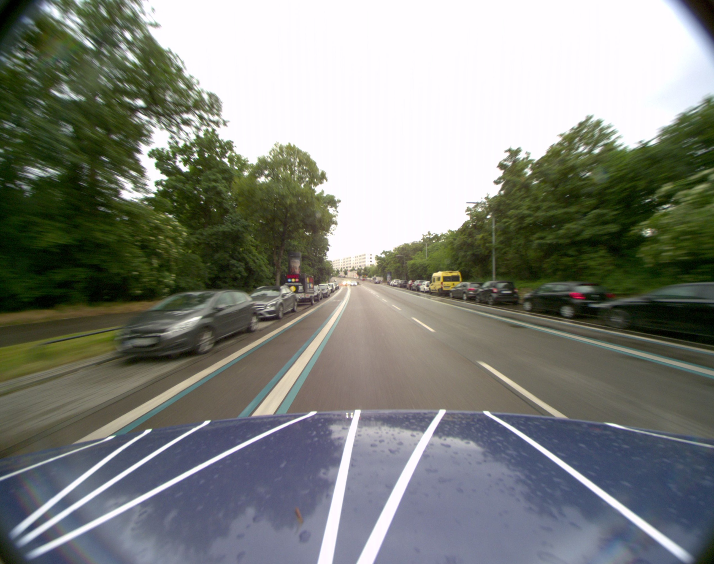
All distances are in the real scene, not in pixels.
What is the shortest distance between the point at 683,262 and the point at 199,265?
2681 cm

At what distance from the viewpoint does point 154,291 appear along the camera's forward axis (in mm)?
14488

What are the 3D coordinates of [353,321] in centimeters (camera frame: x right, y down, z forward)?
(-20, 154, 1058)

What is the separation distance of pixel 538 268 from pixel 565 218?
717 cm

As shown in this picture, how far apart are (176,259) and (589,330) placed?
68.0 ft

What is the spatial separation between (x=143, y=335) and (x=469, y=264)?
31912 mm

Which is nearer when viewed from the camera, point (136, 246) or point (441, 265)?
point (136, 246)

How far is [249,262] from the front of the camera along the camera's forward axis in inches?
971

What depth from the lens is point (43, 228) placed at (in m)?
11.1

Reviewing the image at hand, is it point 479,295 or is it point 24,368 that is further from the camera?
point 479,295

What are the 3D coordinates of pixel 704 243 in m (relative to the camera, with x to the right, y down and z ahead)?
(11.88, -1.41, 8.61)

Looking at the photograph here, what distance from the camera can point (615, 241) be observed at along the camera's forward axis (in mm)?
15905

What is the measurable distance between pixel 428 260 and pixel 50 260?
33697 mm

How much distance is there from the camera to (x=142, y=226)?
11.1m

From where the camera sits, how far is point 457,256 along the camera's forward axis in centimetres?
3136

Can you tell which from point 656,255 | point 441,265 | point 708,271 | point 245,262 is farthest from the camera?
point 441,265

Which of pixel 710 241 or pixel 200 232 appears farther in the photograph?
pixel 200 232

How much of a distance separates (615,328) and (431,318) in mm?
5544

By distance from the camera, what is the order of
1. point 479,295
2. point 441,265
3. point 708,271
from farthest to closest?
point 441,265 > point 479,295 > point 708,271

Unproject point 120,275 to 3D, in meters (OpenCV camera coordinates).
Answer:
(-12.37, -0.49, 13.03)

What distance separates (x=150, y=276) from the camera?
43.5ft

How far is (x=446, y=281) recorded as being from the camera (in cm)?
2475

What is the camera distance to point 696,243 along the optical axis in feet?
28.9
